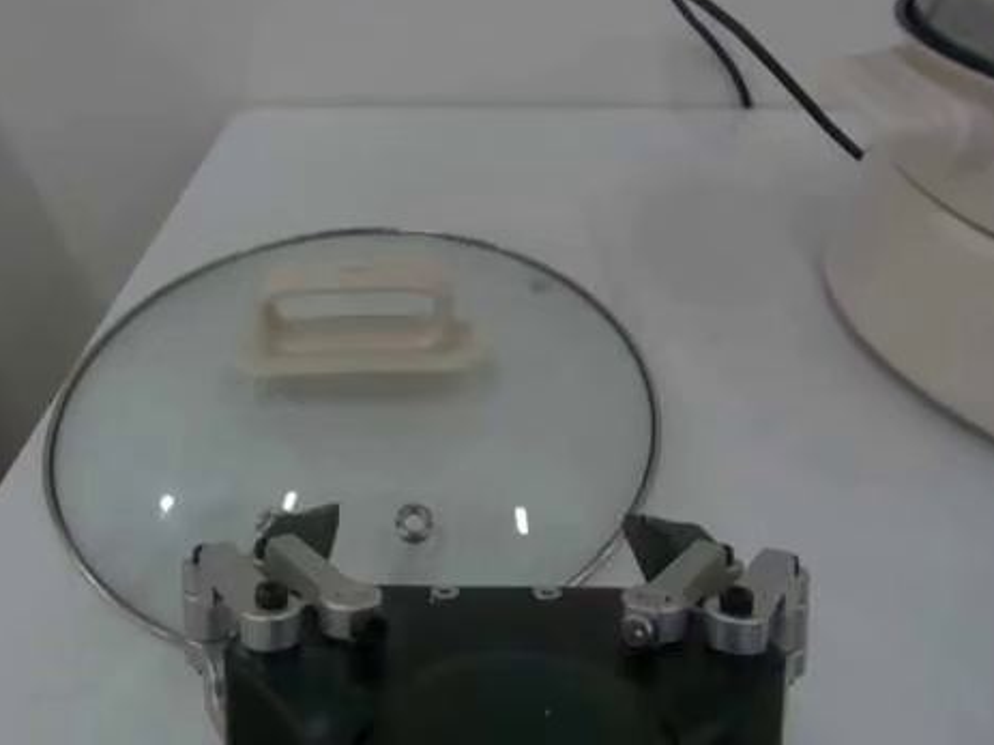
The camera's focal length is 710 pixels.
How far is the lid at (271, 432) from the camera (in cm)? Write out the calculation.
Actual size ≈ 28.0 cm
Edge pixels: (45, 465), (649, 378)
Apparent size = √((649 − 45)² + (465 − 378)²) = 610 px
Distance from the camera = focal length × actual size / apparent size = 710 × 28.0 / 610 = 32.6 cm
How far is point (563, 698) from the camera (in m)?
0.126
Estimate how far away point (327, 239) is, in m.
0.441
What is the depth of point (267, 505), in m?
0.289
